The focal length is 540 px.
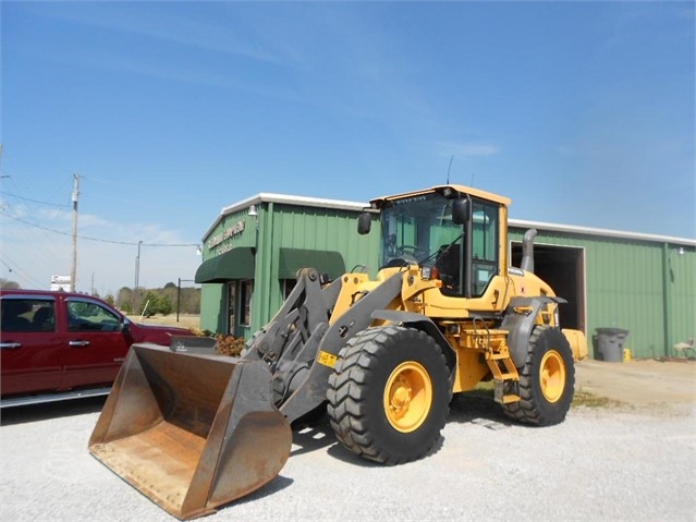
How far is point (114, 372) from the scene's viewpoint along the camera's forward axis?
319 inches

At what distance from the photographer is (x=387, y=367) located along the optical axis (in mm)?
5199

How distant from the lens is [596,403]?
30.1 ft

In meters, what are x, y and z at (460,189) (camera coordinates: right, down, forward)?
(1.45, -0.93, 6.97)

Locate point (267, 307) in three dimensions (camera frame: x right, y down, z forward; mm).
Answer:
(-1798, 1045, 12023)

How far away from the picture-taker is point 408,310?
6418 millimetres

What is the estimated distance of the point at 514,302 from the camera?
7.74 m

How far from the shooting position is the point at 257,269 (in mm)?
12219

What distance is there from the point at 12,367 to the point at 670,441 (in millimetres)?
8587

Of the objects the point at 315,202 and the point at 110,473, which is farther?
the point at 315,202

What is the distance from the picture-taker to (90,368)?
789cm

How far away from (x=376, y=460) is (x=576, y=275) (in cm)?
1487

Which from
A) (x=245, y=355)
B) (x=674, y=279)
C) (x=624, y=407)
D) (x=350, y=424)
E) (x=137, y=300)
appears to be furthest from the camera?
(x=137, y=300)

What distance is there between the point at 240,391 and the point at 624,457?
442cm

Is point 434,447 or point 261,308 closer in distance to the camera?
point 434,447

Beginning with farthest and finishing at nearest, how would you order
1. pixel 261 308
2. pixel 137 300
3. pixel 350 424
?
pixel 137 300 → pixel 261 308 → pixel 350 424

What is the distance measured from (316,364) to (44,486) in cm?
264

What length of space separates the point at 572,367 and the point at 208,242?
14.5 m

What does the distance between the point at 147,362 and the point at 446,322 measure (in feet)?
11.7

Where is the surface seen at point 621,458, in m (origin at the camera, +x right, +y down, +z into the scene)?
(3.00, 2.16, 5.91)

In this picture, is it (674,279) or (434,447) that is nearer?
(434,447)

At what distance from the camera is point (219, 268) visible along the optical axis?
1251 centimetres

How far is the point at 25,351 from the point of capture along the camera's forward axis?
289 inches
